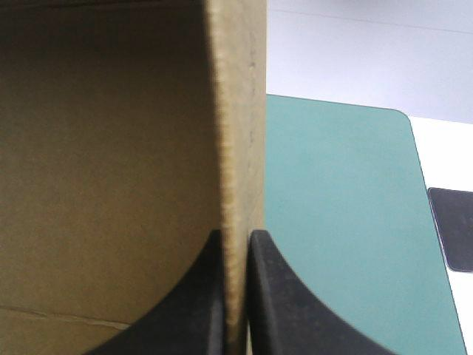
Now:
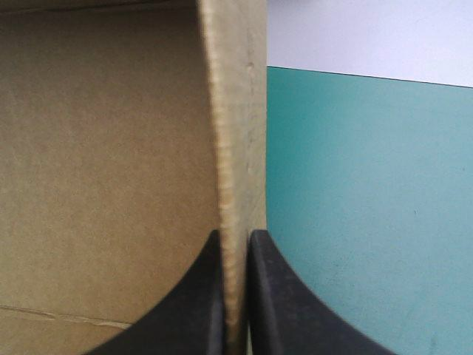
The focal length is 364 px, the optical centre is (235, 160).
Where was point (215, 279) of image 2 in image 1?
on the gripper
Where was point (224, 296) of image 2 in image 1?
on the gripper
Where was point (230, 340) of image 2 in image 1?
on the gripper
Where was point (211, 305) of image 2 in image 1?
on the gripper
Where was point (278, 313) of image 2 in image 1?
on the gripper
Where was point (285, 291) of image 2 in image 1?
on the gripper
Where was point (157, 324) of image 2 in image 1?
on the gripper
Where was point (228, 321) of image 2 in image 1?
on the gripper
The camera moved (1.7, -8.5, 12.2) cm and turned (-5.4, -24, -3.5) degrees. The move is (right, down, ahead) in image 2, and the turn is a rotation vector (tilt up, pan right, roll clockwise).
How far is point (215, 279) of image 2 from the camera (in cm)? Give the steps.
Same point in image 1: it moves with the camera, so can't triangulate
Depth by eye ≈ 8.7 cm
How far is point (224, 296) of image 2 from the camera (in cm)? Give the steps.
Same point in image 1: it moves with the camera, so can't triangulate
Depth by eye ≈ 8.6 cm
